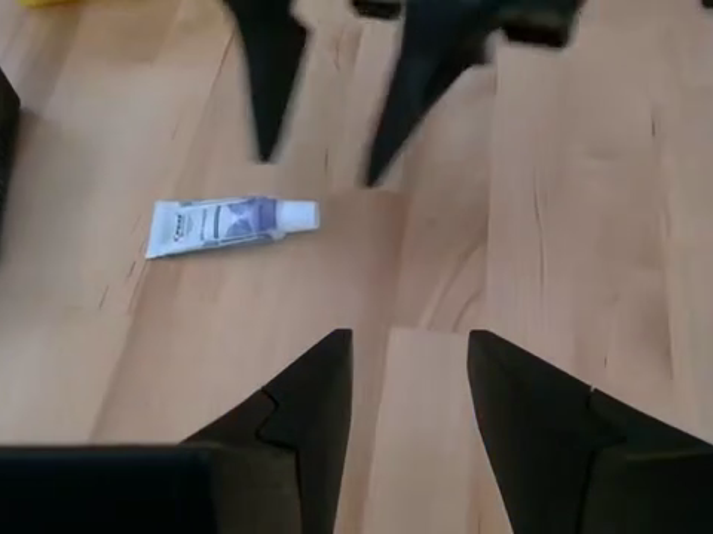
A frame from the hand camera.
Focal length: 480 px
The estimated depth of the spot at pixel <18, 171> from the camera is 31 cm.
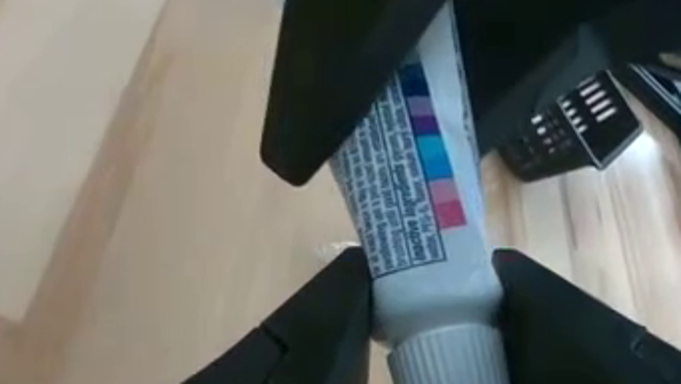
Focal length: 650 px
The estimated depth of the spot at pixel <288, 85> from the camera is 11 cm.
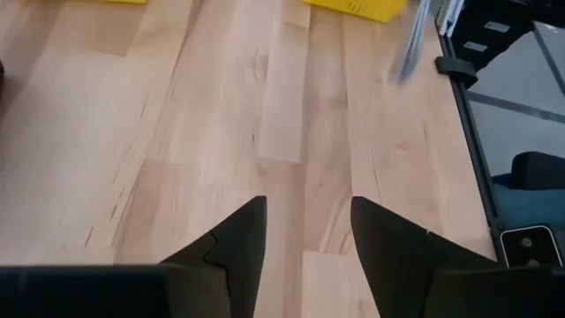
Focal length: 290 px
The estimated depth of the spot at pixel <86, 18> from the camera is 28 cm.
